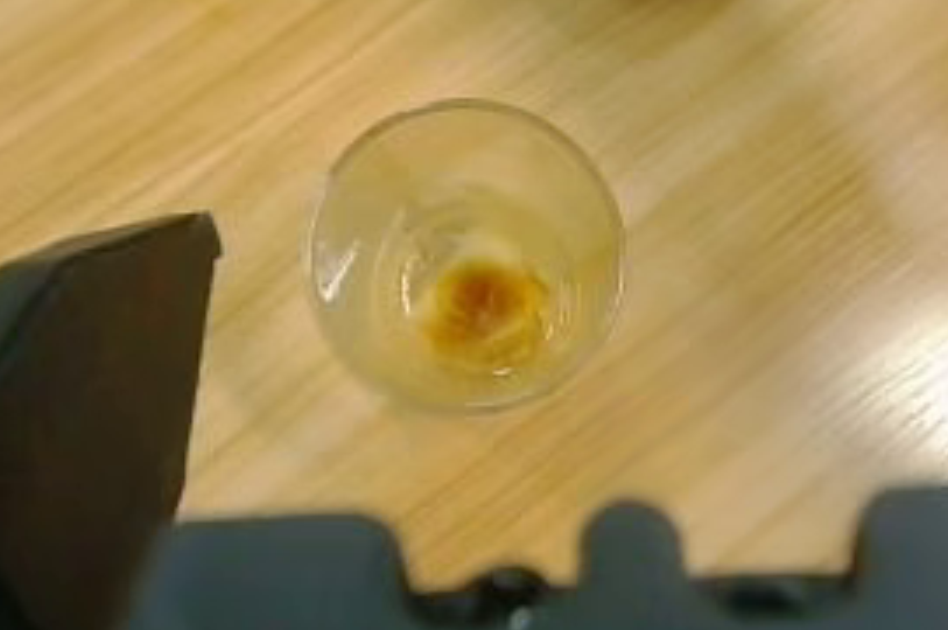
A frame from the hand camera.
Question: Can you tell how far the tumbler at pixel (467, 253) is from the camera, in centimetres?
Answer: The camera is 31.4 centimetres from the tumbler at pixel (467, 253).

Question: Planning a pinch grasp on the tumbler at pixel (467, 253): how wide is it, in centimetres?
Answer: That'd be about 9.4 centimetres.

